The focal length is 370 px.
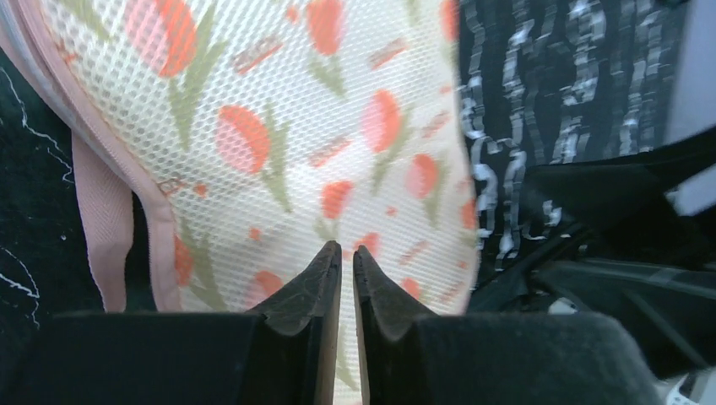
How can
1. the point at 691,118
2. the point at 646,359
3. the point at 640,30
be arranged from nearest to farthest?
1. the point at 646,359
2. the point at 640,30
3. the point at 691,118

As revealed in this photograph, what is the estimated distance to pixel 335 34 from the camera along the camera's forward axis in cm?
16.3

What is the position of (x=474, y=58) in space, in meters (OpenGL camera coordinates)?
(0.086, 0.103, -0.253)

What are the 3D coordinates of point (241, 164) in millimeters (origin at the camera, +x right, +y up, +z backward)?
(-47, 18, -156)

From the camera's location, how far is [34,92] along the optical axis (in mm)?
132

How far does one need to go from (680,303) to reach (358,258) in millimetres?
158

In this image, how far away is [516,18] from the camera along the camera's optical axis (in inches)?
10.45

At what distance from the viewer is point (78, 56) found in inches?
4.60

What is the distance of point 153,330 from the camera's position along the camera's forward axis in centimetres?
3.3

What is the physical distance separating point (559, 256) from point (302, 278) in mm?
371

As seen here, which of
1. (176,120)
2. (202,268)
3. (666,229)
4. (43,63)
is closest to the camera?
(43,63)

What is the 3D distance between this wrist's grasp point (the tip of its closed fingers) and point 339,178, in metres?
0.045

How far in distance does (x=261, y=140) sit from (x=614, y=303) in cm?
18.7

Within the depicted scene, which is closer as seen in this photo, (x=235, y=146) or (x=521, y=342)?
(x=521, y=342)

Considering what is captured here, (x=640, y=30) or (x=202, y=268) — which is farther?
(x=640, y=30)

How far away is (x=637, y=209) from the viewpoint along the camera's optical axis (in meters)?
0.245

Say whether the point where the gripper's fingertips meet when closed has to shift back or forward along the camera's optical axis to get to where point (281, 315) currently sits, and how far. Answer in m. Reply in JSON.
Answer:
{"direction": "back", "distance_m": 0.073}

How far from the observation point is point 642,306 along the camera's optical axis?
0.174 metres

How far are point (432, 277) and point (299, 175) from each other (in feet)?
0.393

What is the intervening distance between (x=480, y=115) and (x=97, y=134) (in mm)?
237

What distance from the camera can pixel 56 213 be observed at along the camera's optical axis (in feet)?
0.477

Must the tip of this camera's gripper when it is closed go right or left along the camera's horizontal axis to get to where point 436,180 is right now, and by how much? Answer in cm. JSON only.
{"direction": "right", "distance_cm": 5.2}

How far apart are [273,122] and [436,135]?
0.302 ft

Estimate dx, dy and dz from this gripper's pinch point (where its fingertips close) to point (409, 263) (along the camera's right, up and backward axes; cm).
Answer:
(3.9, -1.8, -8.0)

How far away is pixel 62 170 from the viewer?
14.3cm

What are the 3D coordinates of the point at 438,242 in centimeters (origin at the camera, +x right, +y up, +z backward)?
(5.6, -2.3, -23.4)

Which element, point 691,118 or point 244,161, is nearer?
point 244,161
